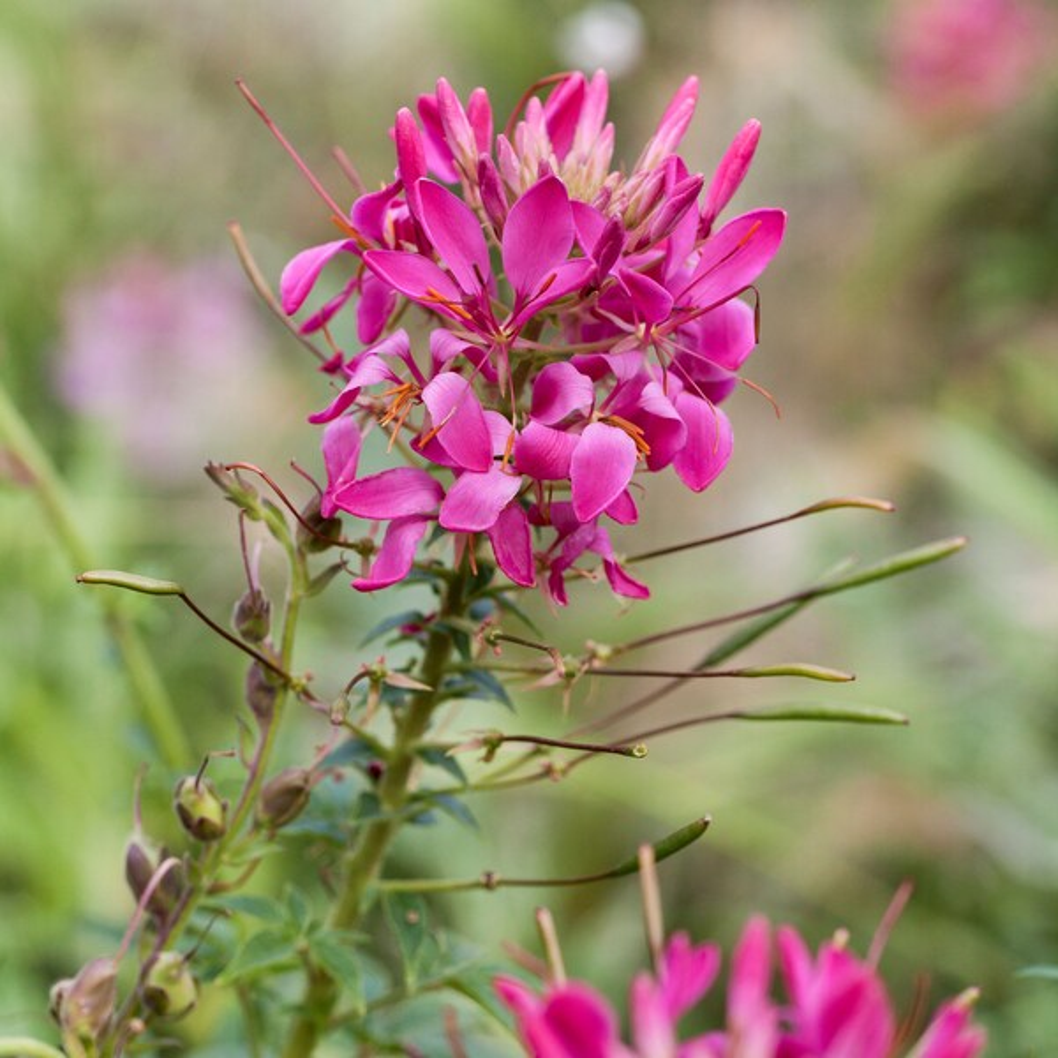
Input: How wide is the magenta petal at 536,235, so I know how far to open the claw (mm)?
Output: 12 mm
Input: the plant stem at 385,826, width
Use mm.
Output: 6 mm
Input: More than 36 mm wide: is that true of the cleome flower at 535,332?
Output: Yes
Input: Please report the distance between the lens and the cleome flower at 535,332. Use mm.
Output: 405 mm
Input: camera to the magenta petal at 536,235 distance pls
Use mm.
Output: 381 mm
